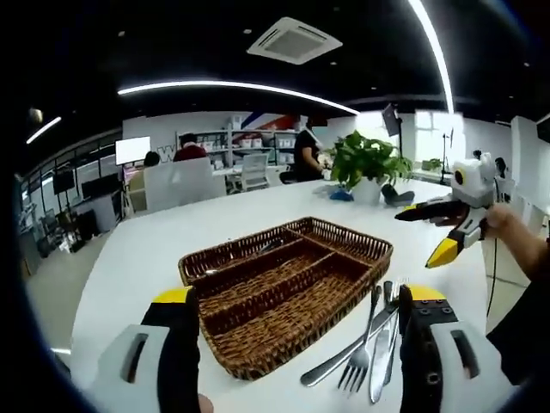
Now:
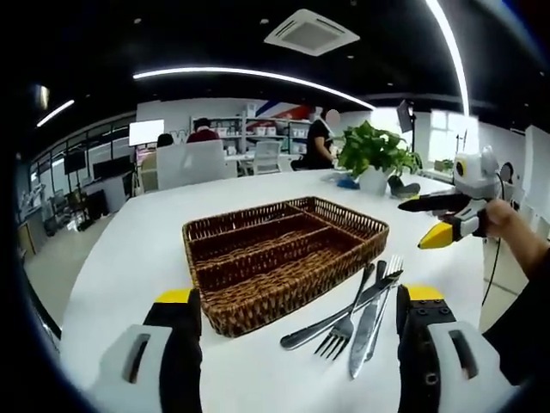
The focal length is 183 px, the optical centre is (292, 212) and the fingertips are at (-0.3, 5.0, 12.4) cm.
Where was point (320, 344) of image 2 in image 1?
[340, 377]
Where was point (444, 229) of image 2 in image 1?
[450, 246]
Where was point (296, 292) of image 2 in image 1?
[310, 331]
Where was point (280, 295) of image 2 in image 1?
[296, 338]
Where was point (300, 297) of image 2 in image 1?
[314, 333]
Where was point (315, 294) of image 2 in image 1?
[328, 327]
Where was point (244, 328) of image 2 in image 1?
[262, 371]
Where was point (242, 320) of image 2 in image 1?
[260, 366]
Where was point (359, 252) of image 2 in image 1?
[367, 279]
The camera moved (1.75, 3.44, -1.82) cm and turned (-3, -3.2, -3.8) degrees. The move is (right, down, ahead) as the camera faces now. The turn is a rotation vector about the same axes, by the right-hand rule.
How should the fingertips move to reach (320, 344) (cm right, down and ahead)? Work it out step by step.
Same point in image 1: (340, 377)
Lens distortion: too large to triangulate
Depth ~ 16.0 cm
Right of the camera ~ 3.1 cm
Down from the camera ~ 14.4 cm
Offset = (right, down, depth) - fingertips = (3.1, 14.4, 16.0) - (-0.3, 5.0, 12.4) = (3.4, 9.4, 3.6) cm
Between the fingers? no
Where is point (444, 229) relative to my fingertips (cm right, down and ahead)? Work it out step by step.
Same point in image 1: (450, 246)
Lens distortion: too large to triangulate
Depth ~ 15.8 cm
Right of the camera ~ 18.0 cm
Down from the camera ~ 2.0 cm
Offset = (right, down, depth) - fingertips = (18.0, 2.0, 15.8) - (-0.3, 5.0, 12.4) = (18.3, -3.0, 3.4) cm
Between the fingers? no
